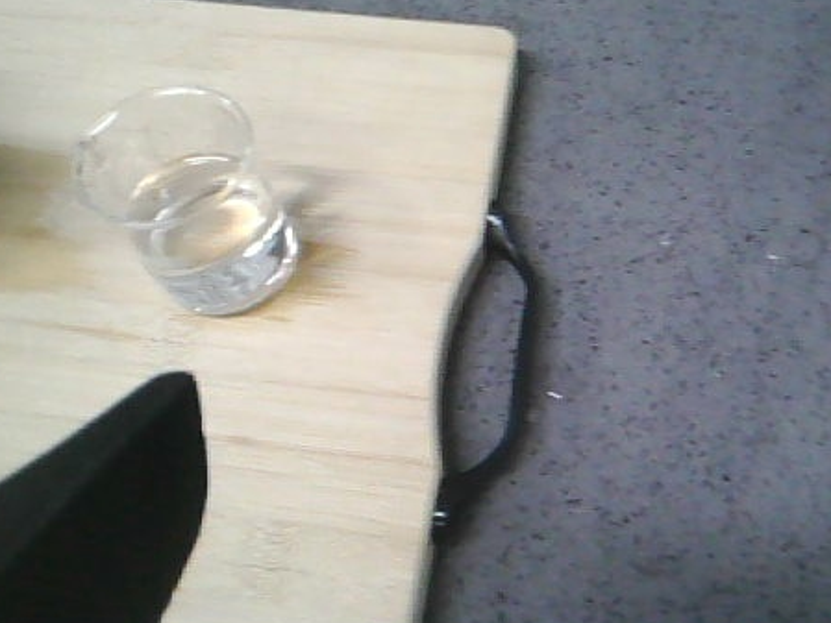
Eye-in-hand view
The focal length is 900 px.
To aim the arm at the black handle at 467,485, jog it 22 mm to the left and 105 mm down.
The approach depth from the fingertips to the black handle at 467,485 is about 120 mm.
